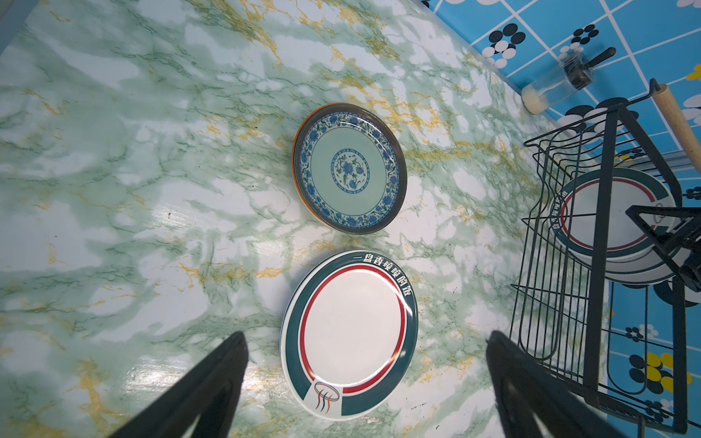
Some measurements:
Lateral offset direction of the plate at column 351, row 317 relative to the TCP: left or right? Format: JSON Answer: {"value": "left"}
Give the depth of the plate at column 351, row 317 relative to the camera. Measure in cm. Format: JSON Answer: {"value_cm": 32.0}
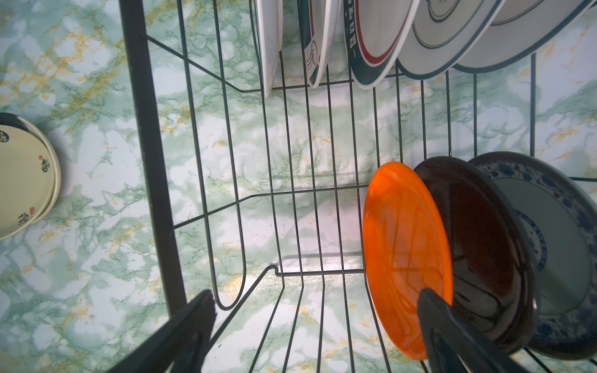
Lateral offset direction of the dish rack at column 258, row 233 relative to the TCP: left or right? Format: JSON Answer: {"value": "left"}
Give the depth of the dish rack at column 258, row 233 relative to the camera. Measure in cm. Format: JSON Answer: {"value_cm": 28.5}
